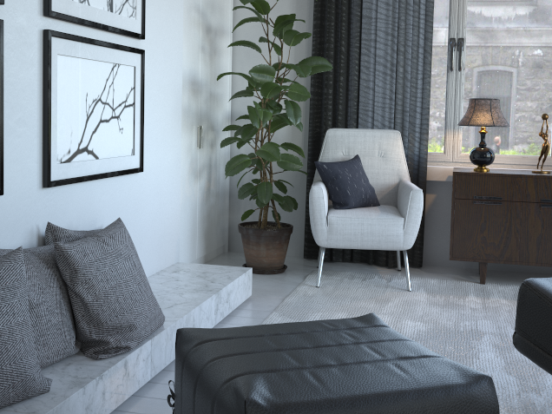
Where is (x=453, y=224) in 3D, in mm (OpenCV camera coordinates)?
(957, 92, 4184)

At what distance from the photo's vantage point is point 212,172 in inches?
182

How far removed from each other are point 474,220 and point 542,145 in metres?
0.75

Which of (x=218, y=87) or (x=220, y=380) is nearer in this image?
(x=220, y=380)

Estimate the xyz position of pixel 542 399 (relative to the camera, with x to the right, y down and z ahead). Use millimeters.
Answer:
(852, 616, 2522)

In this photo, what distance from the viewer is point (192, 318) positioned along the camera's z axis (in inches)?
115

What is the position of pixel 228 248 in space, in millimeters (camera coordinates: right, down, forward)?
(-309, 270, 5022)

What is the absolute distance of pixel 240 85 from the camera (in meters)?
4.88

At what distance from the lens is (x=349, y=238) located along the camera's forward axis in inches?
157

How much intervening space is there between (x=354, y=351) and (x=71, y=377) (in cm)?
87

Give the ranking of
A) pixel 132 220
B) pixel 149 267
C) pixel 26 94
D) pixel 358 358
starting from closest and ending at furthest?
1. pixel 358 358
2. pixel 26 94
3. pixel 132 220
4. pixel 149 267

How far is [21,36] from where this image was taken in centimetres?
236

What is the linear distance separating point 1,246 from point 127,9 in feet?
3.89

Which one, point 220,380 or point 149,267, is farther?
point 149,267

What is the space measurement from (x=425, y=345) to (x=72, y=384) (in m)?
1.48

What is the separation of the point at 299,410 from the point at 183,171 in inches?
110

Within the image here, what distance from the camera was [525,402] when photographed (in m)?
2.49

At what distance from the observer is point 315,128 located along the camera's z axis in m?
4.69

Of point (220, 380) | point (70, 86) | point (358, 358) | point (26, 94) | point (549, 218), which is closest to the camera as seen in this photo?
point (220, 380)

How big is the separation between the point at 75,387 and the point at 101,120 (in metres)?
1.15

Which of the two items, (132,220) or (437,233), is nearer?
(132,220)

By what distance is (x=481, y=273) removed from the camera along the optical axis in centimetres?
420

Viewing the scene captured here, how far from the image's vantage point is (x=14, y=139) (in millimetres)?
2365
